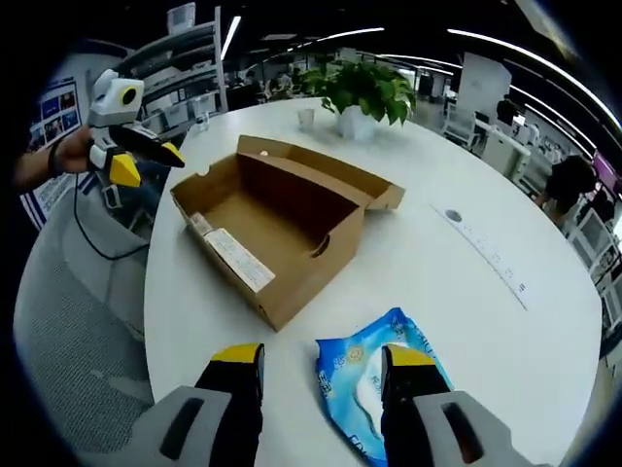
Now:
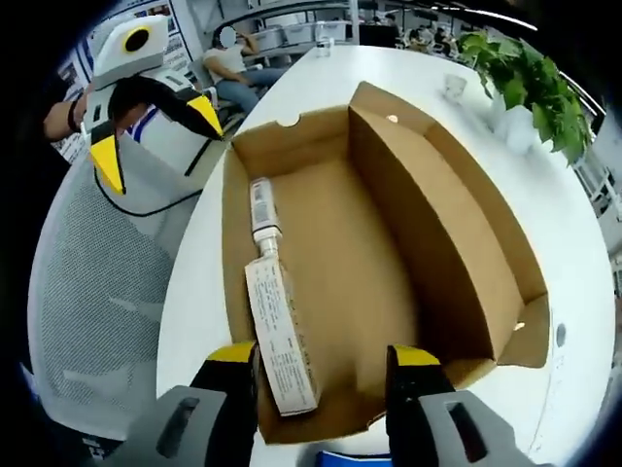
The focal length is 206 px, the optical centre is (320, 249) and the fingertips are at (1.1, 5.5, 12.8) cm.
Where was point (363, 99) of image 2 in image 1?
[244, 147]
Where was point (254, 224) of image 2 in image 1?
[201, 233]
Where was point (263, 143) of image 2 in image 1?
[192, 188]
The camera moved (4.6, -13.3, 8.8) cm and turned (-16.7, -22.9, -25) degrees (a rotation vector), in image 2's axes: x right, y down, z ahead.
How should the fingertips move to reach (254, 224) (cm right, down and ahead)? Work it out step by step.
Match in image 1: (201, 233)
Lens distortion: too large to triangulate
Depth ≈ 21.1 cm
Right of the camera ≈ -7.1 cm
Down from the camera ≈ -2.7 cm
Offset = (right, down, depth) − fingertips = (-7.1, -2.7, 21.1) − (1.1, 5.5, 12.8) = (-8.2, -8.2, 8.3) cm
Between the fingers? no
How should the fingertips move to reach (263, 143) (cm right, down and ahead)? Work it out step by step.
Match in image 1: (192, 188)
Lens distortion: too large to triangulate
Depth ≈ 21.9 cm
Right of the camera ≈ -6.9 cm
Down from the camera ≈ -12.9 cm
Offset = (right, down, depth) − fingertips = (-6.9, -12.9, 21.9) − (1.1, 5.5, 12.8) = (-8.0, -18.4, 9.1) cm
Between the fingers? no
